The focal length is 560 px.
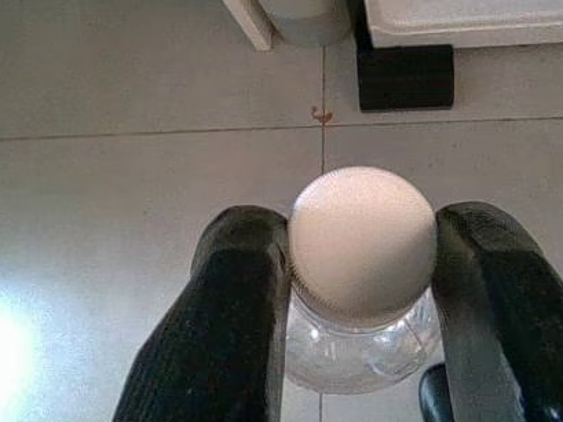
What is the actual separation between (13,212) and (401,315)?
0.78m

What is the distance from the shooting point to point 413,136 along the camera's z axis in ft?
2.14

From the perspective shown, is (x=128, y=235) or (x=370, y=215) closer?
(x=370, y=215)

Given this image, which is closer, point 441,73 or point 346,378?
point 346,378

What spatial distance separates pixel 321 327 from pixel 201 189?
0.61 meters

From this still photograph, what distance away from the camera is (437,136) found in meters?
0.65

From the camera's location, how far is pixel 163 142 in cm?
73.4

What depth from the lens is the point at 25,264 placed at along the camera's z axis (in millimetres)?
761

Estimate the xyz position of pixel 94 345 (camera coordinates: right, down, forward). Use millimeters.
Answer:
(-233, 169, 723)

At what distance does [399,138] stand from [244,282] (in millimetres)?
611

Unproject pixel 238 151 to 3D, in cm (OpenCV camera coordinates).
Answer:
(-5.2, -7.4, 70.7)

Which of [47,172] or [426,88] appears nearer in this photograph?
[426,88]

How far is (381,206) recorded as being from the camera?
93 mm

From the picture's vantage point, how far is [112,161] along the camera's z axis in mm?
748

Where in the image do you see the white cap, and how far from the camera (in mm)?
(362,243), 91 mm

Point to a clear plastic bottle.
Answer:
(359,342)

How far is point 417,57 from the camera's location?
62.4 cm

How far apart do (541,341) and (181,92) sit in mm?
714

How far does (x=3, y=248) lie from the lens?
0.77 m
